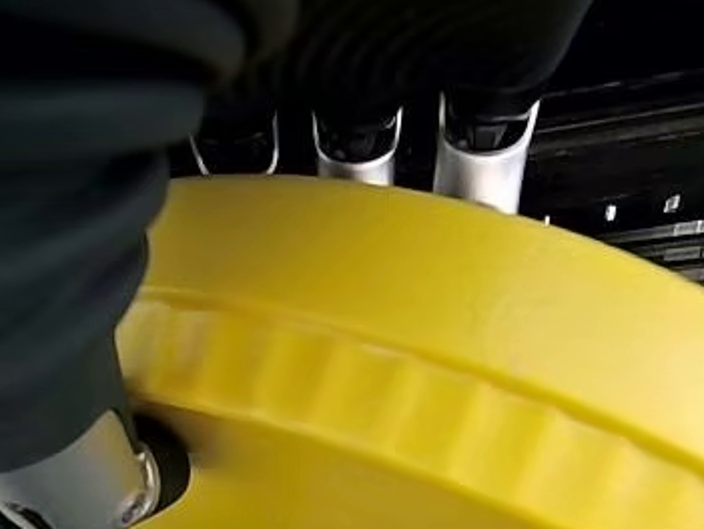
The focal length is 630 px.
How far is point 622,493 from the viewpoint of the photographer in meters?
0.09

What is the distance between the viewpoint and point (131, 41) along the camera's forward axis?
4.9cm

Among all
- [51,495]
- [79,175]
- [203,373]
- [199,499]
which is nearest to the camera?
[79,175]

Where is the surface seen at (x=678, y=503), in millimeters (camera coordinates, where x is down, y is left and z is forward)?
(34, -46, 90)

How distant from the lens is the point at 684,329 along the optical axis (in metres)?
0.10

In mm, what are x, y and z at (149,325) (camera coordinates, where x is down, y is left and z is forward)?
(11, 35, 108)

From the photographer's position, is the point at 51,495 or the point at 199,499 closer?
the point at 51,495

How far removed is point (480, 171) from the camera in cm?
13.3

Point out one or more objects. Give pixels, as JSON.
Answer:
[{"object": "yellow plate", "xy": [530, 507]}]

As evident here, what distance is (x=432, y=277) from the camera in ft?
0.32

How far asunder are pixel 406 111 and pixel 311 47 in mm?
67

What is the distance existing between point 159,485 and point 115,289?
2.37 inches

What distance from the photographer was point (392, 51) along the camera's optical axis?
0.09 metres

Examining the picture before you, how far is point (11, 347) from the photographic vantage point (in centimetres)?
5.7

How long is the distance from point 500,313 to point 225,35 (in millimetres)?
57

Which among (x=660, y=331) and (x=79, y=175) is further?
(x=660, y=331)

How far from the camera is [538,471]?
8.9cm

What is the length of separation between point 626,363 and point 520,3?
51 mm
